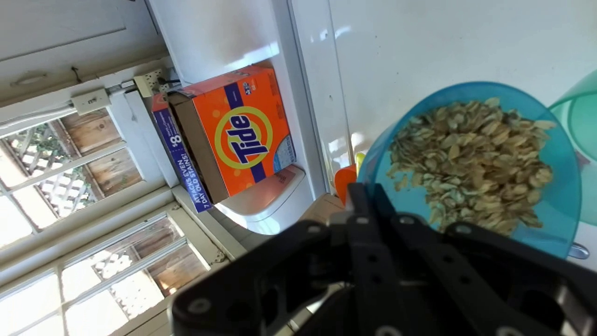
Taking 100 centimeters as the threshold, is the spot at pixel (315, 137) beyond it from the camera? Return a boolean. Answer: false
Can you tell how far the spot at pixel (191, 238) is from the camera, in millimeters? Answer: I'd estimate 1226 millimeters.
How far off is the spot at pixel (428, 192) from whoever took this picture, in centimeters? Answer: 18.8 centimeters or so.
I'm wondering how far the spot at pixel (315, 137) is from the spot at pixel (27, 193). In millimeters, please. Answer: Approximately 1204 millimeters.
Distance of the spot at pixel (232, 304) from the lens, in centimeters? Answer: Maybe 8.6 centimeters.
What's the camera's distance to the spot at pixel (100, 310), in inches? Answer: The camera is 42.5 inches from the spot at pixel (100, 310).
